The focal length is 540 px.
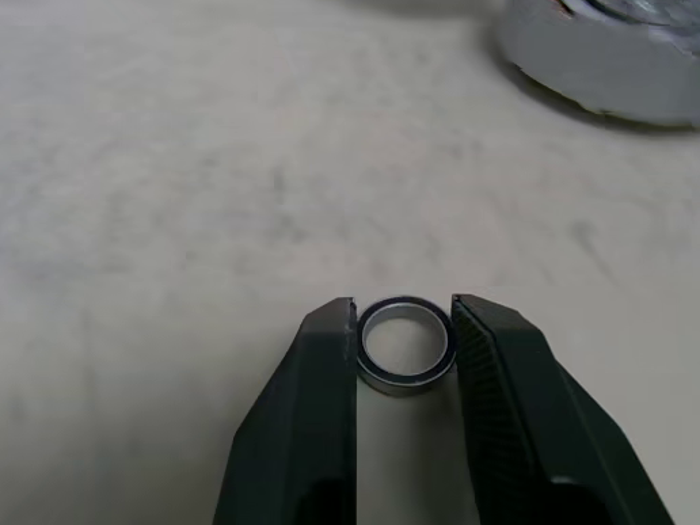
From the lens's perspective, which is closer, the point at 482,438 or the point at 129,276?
the point at 482,438

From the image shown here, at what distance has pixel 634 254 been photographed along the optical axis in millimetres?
128

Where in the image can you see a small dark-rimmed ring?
(403,342)

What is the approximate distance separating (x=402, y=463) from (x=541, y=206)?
0.259ft

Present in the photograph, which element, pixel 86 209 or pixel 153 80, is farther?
pixel 153 80

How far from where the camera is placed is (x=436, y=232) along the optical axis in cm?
12.8

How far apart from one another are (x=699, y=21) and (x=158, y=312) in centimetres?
18.4

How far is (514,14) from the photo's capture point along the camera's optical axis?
0.572 feet

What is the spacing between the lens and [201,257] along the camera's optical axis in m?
0.118

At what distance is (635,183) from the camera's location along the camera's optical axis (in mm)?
147

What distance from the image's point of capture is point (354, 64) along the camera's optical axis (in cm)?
17.9

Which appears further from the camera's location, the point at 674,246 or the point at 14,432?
the point at 674,246

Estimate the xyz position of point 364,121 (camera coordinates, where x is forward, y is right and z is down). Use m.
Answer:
(0.157, 0.004, -0.042)

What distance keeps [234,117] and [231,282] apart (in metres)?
0.061

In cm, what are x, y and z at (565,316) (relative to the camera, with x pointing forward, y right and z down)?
(11.3, 4.6, 1.2)

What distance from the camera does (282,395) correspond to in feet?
0.231

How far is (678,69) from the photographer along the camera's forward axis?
0.158 meters

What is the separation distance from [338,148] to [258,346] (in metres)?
0.066
